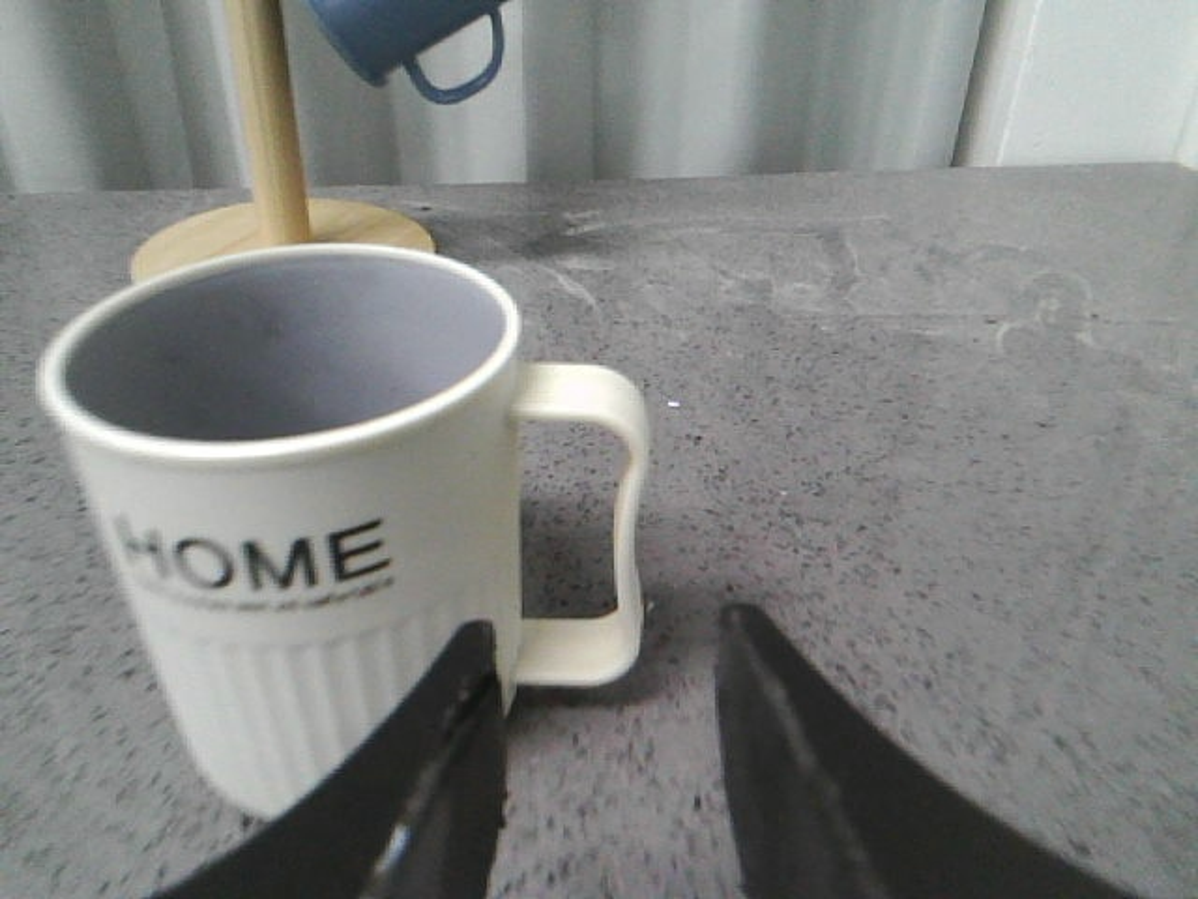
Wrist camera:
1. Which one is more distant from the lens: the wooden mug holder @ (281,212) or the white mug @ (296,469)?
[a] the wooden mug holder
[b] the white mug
a
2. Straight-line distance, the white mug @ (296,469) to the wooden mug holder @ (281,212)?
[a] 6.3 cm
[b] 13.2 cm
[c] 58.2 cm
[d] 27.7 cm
d
